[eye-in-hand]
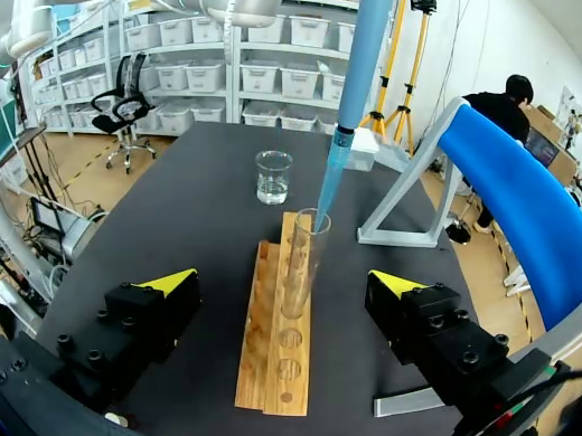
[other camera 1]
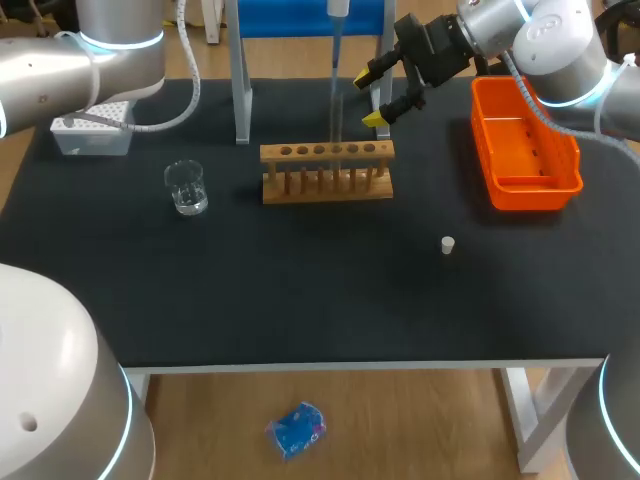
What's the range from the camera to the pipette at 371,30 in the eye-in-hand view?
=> The depth is 6.2 centimeters.
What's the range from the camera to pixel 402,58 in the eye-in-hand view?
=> Roughly 165.7 centimeters.
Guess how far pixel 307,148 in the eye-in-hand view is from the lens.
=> Its depth is about 62.0 centimeters.
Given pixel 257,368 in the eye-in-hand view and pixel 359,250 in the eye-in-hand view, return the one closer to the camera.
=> The closer one is pixel 257,368 in the eye-in-hand view.
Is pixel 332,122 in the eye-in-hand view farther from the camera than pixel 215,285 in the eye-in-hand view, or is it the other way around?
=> The farther one is pixel 332,122 in the eye-in-hand view.
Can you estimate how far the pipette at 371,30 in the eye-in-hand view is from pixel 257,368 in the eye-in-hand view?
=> approx 29.8 centimeters
